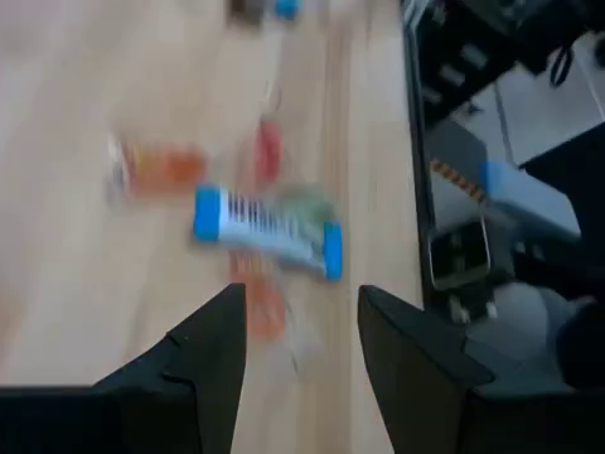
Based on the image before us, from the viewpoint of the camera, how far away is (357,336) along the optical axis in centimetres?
24.7

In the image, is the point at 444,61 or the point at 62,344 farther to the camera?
the point at 444,61

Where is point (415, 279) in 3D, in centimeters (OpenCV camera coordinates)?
(7.9, 3.7, 29.9)

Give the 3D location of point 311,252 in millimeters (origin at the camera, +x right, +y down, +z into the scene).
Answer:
(5, 15, 242)

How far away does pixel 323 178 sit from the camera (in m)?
0.289

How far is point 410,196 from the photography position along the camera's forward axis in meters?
0.338

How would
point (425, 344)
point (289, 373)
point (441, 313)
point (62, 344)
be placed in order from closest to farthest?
point (425, 344), point (62, 344), point (289, 373), point (441, 313)

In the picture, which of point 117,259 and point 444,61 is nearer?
point 117,259

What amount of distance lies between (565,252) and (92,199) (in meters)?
0.891

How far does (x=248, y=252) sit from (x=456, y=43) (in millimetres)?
531

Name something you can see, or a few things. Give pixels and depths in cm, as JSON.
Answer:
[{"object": "blue-and-white bar", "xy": [266, 232], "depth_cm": 22.7}]

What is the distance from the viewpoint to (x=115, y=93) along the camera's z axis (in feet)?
0.725

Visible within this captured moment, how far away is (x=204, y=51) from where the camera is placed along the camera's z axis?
0.903 ft

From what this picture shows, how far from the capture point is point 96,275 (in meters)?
0.177

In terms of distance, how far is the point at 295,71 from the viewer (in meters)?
0.323

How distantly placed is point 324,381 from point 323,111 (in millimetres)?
200

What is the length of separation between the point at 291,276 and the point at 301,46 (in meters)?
0.208

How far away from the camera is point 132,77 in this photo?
9.16 inches
